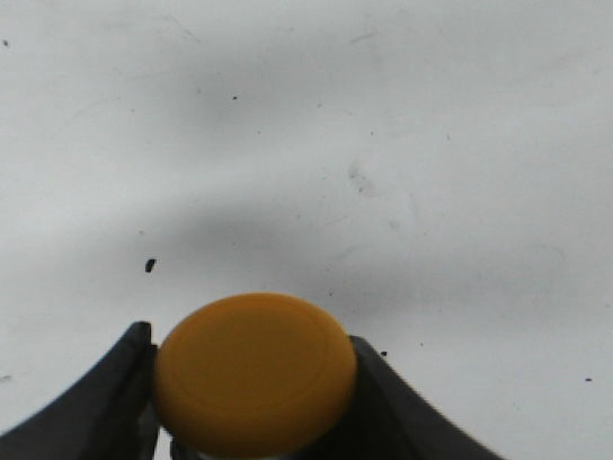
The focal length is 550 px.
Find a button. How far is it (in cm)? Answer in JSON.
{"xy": [256, 369], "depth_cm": 10.2}
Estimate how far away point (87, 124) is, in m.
0.21
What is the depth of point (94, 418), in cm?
8.0
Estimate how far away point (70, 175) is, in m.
0.22
